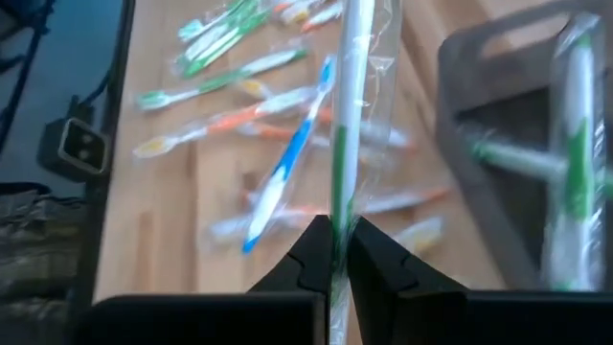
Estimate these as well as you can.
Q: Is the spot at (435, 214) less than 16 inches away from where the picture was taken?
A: Yes.
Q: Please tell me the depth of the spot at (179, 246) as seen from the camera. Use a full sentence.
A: The distance between the lens and the spot at (179, 246) is 10.2 inches.
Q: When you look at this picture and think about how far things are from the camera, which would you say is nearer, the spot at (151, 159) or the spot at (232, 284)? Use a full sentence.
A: Checking the spot at (151, 159) against the spot at (232, 284), the one with less depth is the spot at (232, 284).
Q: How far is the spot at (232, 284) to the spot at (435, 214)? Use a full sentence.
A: A straight line from the spot at (232, 284) to the spot at (435, 214) would be 6.3 inches long.
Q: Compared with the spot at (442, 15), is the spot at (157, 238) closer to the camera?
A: Yes.
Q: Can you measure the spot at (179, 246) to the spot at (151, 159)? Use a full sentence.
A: In the real scene, the spot at (179, 246) and the spot at (151, 159) are separated by 4.0 inches, point to point.
